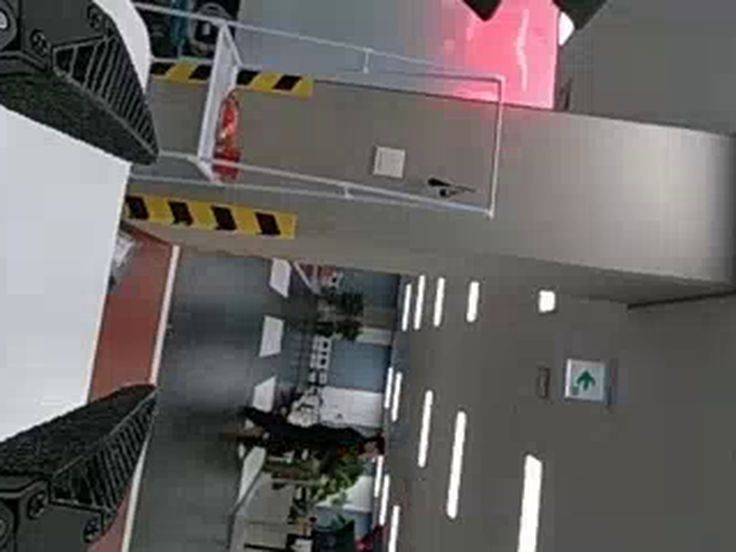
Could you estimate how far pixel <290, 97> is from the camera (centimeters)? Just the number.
215.3
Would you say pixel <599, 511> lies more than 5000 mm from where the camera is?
Nope.
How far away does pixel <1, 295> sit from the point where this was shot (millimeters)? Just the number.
372
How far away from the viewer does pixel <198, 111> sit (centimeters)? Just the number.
211.7
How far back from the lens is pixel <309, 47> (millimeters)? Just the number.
2162
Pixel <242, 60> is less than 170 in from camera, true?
Yep.
